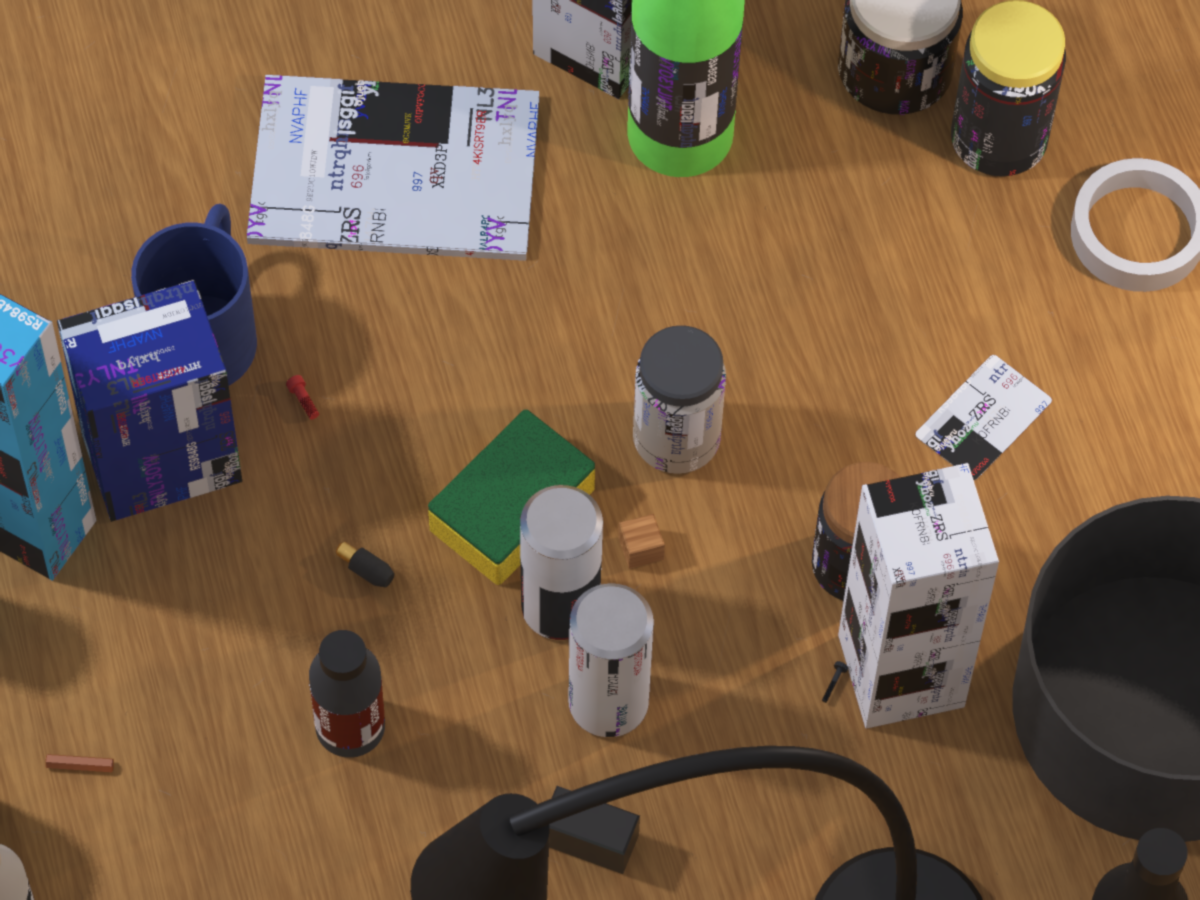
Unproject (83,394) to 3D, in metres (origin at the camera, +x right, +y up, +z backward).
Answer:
(-0.333, 0.036, -2.570)

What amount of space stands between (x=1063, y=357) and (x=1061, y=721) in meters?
0.34

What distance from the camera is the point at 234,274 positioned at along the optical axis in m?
2.73

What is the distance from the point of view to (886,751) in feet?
8.65

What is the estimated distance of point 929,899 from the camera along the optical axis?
257.1 centimetres

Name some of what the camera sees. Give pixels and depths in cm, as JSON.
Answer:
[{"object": "can", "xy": [610, 659], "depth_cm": 252.4}, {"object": "bolt", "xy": [302, 395], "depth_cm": 274.2}]

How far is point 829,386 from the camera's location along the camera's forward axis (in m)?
2.76

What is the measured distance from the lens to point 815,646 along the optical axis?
2.67m

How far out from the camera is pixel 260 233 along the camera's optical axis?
110.26 inches

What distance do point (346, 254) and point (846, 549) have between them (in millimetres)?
439

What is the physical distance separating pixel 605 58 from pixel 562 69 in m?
0.06

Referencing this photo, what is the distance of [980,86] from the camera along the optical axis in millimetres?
2749

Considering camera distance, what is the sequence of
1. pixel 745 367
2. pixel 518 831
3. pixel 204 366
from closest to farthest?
pixel 518 831, pixel 204 366, pixel 745 367

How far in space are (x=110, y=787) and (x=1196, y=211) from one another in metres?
0.86

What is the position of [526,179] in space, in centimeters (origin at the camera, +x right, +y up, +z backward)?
(-5.2, 19.1, -282.4)

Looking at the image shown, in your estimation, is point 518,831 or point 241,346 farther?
point 241,346

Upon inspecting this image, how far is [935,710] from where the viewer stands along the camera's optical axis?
264.5 cm
